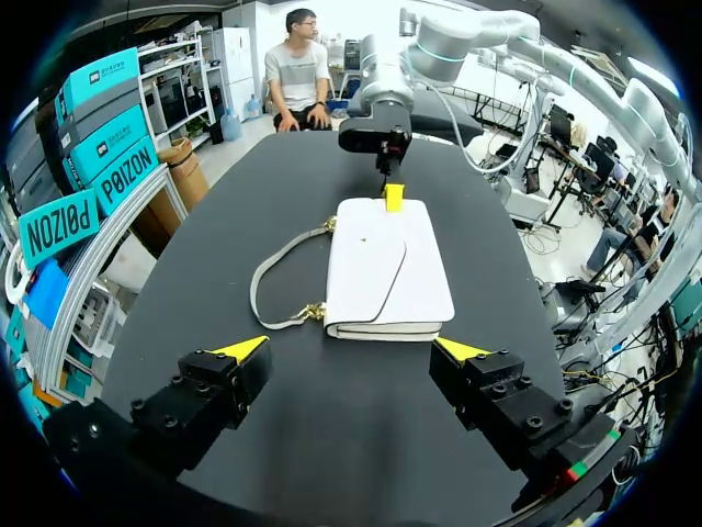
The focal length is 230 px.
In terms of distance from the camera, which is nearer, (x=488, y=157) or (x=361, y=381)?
(x=361, y=381)

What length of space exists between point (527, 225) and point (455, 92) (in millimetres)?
3542

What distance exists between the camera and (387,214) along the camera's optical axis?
32.1cm

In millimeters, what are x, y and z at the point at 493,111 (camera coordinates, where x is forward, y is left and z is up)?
(3322, -2900, 3056)

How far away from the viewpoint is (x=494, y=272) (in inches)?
12.94

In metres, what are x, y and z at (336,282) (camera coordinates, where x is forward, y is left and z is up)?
(0.252, 0.016, -0.023)

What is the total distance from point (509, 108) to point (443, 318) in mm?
5371

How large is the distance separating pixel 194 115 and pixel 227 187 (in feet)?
10.852

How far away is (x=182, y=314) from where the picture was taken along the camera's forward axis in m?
0.270

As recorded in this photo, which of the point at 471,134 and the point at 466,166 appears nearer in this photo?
the point at 466,166

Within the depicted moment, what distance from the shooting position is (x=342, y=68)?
3.358 m

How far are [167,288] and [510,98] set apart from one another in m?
5.582

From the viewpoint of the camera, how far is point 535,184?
56.63 inches

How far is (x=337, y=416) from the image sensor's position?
0.205 metres

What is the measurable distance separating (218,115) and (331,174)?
377.8 centimetres

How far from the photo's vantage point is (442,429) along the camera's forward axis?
7.47 inches

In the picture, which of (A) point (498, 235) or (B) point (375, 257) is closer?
(B) point (375, 257)

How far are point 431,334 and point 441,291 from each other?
5.1 centimetres

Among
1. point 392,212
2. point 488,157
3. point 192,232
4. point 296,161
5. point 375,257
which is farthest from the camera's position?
point 488,157

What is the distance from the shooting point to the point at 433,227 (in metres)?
0.392

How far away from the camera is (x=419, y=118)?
0.942m

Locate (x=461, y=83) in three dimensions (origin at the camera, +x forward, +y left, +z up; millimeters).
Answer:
(3160, -2165, 3475)

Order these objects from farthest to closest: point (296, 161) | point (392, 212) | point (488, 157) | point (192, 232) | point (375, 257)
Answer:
1. point (488, 157)
2. point (296, 161)
3. point (192, 232)
4. point (392, 212)
5. point (375, 257)
